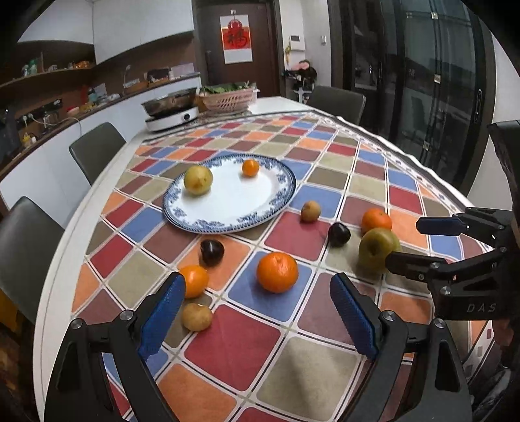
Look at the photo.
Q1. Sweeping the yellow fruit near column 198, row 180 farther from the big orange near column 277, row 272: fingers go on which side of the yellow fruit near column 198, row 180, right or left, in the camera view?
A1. right

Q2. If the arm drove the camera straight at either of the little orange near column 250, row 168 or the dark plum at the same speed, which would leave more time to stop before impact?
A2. the little orange

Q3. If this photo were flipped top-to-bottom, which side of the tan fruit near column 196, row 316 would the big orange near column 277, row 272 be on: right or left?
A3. right

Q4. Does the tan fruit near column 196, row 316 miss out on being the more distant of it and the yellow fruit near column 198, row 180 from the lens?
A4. yes

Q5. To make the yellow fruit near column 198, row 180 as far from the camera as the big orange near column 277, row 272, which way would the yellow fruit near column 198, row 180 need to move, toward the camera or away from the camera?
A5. toward the camera

